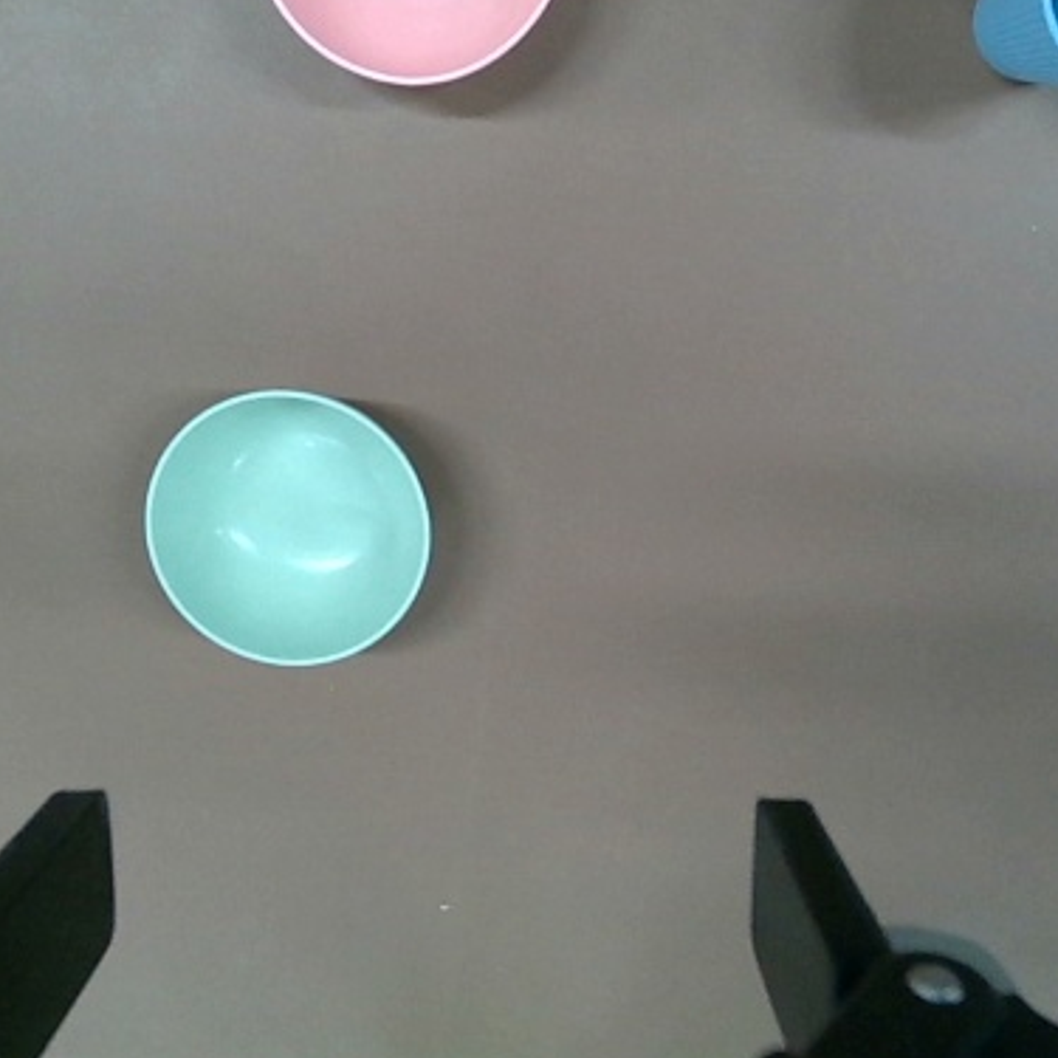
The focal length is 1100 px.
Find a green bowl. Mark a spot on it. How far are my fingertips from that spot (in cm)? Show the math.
Where the fingertips would meet: at (443, 822), depth ≈ 16.4 cm
Green bowl: at (286, 512), depth ≈ 56.1 cm
Forward = object depth − fingertip depth = 56.1 − 16.4 = 39.7 cm
Right of the fingertips ≈ -10.7 cm
Down from the fingertips ≈ -1.5 cm
Total distance = √(forward² + right² + down²) = √(39.7² + (-10.7)² + (-1.5)²) = 41.1 cm
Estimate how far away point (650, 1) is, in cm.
50.6
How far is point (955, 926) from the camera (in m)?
0.599
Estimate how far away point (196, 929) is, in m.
0.619
